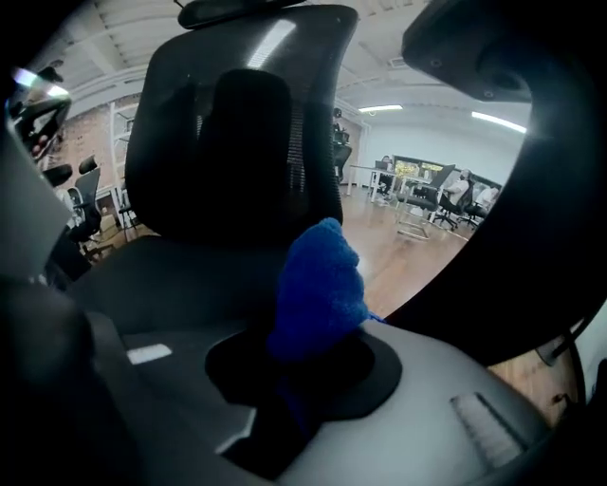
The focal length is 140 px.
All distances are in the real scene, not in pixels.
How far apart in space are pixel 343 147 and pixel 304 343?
8.080 feet

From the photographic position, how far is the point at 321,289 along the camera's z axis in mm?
78

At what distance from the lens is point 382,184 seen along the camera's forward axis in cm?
335.5

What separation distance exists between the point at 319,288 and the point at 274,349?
0.05 meters

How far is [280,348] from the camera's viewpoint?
7.3cm

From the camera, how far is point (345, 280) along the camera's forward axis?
0.08 meters

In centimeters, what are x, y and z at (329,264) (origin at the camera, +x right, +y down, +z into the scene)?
(1.4, 1.3, 8.2)

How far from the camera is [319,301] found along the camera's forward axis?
0.08 m

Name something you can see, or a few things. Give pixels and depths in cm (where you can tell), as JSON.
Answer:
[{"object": "blue cloth", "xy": [317, 290], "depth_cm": 7.8}, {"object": "seat", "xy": [160, 274]}]

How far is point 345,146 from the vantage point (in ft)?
6.33

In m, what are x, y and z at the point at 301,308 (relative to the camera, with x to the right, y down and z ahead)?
(-0.003, 0.038, 0.078)

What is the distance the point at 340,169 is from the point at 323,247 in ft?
8.25

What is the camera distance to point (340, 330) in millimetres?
71

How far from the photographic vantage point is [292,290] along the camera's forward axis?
0.08 m
